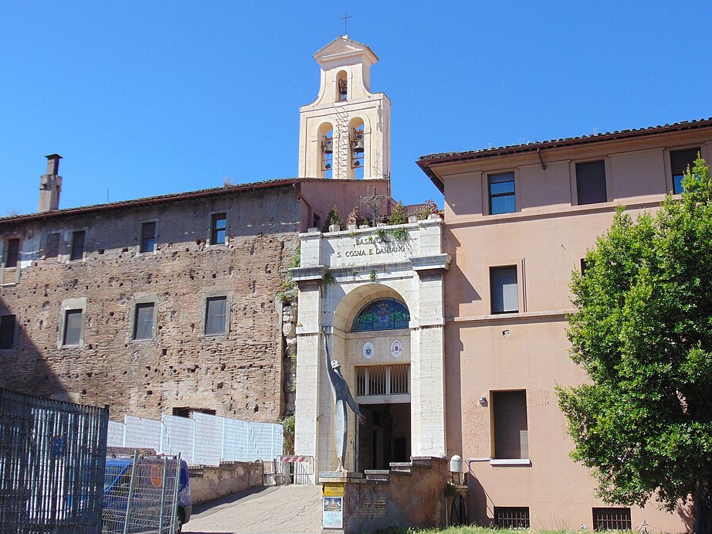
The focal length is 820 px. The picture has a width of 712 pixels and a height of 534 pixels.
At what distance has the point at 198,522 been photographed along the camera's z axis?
2068 cm

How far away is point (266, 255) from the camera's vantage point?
94.9 ft

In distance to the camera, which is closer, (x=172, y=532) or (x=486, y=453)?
(x=172, y=532)

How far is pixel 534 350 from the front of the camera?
23.1 metres

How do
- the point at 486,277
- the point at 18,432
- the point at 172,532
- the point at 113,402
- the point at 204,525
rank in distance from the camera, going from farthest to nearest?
1. the point at 113,402
2. the point at 486,277
3. the point at 204,525
4. the point at 172,532
5. the point at 18,432

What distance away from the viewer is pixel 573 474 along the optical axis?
2174 centimetres

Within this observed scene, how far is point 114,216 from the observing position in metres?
32.1

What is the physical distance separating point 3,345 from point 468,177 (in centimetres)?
1991

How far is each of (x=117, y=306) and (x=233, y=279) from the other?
512 cm

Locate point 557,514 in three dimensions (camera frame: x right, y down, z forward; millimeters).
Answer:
(5340, 6558, 21585)

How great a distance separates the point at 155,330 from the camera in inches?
1182

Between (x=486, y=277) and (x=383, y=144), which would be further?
(x=383, y=144)

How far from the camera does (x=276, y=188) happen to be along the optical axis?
1153 inches

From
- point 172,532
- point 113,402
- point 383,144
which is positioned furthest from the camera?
point 383,144

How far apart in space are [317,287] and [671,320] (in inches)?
474

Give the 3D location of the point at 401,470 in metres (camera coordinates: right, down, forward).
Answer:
(1.02, 4.57, 18.35)

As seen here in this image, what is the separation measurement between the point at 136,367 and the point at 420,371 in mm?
11479

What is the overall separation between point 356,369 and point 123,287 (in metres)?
10.1

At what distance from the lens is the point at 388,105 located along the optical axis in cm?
4077

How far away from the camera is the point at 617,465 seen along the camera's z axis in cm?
1813

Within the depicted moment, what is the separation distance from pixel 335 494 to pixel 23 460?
8.88 metres

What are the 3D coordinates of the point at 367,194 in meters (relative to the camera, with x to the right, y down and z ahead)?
(0.46, -2.78, 31.42)
